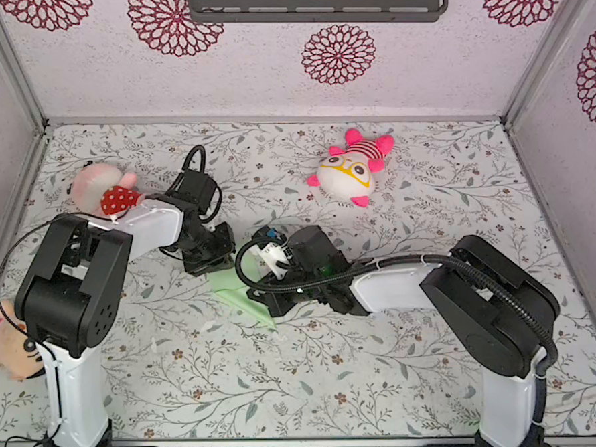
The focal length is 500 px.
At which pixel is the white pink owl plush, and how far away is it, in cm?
(347, 174), 102.8 cm
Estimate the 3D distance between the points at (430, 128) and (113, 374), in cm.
89.3
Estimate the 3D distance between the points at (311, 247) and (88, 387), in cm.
36.1
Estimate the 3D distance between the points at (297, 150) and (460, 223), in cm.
39.0
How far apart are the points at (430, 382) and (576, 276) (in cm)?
42.8
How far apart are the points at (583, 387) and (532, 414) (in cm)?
32.4
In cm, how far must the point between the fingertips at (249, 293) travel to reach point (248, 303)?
2.2
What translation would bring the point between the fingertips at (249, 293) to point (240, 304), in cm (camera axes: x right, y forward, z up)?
-1.6, -1.8, -1.7
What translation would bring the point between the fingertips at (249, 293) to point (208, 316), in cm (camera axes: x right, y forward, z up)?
-7.5, -1.9, -3.8
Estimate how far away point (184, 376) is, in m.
0.851
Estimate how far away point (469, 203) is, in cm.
108.4
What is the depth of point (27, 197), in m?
1.118
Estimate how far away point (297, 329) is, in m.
0.902
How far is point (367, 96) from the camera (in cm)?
124.2
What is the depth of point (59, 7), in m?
1.044
